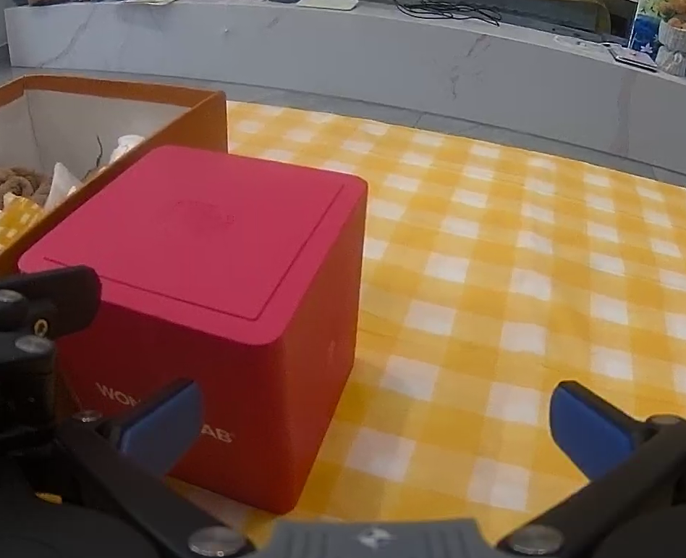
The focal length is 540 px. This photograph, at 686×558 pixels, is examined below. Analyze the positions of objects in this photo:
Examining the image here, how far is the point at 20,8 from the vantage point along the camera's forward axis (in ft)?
6.351

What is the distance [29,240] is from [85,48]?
2.209 metres

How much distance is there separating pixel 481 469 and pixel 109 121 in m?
0.354

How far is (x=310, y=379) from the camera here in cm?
21.1

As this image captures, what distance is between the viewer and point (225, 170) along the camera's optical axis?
247 millimetres

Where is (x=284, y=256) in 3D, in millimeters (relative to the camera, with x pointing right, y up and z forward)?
(-22, 8, 198)

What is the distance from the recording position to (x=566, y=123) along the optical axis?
1550 mm

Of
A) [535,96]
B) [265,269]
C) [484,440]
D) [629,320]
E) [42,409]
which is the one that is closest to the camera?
[42,409]

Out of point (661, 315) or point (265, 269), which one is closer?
point (265, 269)

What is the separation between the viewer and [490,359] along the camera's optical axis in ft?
1.027

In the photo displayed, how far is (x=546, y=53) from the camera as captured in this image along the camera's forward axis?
1.448m

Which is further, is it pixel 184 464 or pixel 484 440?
pixel 484 440

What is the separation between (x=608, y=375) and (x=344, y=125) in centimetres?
39.3

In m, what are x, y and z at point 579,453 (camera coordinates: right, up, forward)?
(0.051, -0.039, 0.107)

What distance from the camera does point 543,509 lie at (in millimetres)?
236

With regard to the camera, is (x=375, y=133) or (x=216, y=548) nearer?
(x=216, y=548)

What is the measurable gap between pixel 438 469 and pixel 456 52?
1.540 meters

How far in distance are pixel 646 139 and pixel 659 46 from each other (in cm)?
34.7

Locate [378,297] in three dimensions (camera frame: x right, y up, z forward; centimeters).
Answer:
(2.3, -1.2, 35.4)

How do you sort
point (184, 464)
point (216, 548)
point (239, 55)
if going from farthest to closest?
point (239, 55), point (184, 464), point (216, 548)

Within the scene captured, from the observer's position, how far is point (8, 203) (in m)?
0.298

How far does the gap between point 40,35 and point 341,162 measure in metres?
2.245

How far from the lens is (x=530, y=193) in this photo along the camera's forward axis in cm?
47.9
